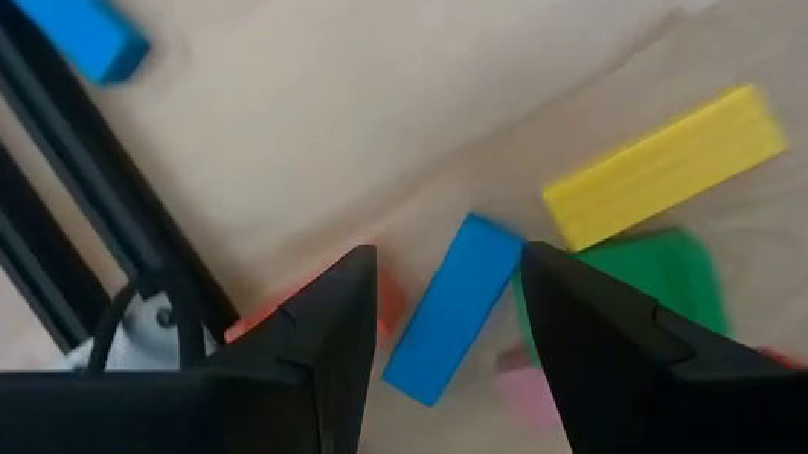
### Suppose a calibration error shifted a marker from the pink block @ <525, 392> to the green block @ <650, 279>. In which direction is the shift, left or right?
right

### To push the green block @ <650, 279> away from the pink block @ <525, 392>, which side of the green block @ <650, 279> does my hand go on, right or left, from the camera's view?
left

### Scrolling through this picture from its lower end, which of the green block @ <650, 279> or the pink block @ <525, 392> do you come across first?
the pink block

